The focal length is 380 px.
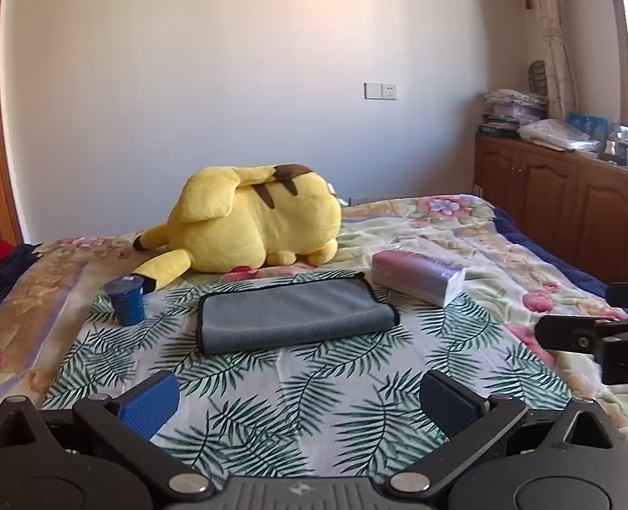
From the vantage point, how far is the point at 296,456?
1.039ft

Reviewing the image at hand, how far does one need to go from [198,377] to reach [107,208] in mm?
1496

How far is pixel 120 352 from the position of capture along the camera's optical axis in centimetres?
46.8

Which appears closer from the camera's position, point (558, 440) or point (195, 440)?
point (558, 440)

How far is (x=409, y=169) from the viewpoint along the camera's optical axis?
6.068ft

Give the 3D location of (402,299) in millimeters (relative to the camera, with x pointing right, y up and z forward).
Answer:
(148, -72, 608)

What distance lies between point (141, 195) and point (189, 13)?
88.3 centimetres

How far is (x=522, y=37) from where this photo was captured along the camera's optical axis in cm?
166.1

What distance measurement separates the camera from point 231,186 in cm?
73.4

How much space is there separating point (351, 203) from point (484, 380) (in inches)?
59.08

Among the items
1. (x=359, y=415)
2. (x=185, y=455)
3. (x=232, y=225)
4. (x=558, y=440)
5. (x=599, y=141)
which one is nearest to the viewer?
(x=558, y=440)

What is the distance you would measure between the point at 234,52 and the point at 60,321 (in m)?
1.384

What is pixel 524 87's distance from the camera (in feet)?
5.831

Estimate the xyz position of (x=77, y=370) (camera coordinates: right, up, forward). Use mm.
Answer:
(-322, -151, 419)

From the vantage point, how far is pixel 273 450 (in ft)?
1.060

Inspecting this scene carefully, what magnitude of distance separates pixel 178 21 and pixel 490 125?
159.2 cm

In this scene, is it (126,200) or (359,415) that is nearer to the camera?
(359,415)

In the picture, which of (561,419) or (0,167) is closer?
(561,419)

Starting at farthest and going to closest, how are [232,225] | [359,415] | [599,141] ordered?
[599,141]
[232,225]
[359,415]

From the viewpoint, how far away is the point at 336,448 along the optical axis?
32.5 centimetres

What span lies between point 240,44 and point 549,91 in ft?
4.908

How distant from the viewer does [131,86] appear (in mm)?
1415

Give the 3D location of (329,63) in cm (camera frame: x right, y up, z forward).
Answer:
(7.9, 89.5, 158.2)
